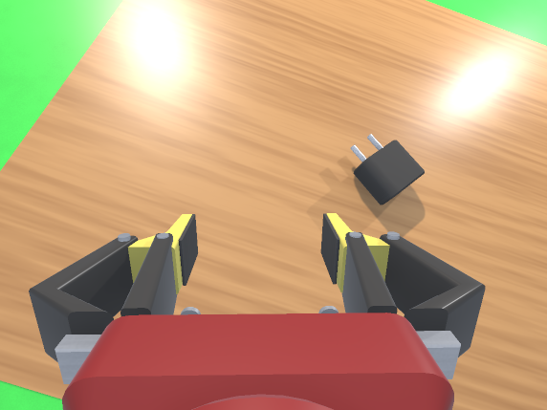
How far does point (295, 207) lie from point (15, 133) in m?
0.203

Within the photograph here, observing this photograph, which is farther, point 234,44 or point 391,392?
point 234,44

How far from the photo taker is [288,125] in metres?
0.261

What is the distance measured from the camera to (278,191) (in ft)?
0.783

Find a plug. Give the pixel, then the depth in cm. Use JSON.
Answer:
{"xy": [386, 170], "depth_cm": 23.4}

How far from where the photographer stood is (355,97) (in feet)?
0.934

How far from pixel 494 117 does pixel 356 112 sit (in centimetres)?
14.1

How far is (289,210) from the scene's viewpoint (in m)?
0.235

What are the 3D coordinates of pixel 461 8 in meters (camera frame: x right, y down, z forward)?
(0.209, -0.220, 0.359)

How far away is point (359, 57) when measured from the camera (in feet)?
0.992

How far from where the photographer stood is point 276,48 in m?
0.287

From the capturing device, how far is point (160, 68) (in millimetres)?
256

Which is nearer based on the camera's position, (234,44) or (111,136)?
(111,136)

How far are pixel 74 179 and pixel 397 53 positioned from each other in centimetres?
30.4

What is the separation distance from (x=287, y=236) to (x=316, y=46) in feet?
0.611

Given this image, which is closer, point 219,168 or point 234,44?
point 219,168

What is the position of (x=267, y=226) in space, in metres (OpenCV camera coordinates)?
(-0.005, 0.015, 0.228)

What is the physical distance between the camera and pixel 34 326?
0.180 metres
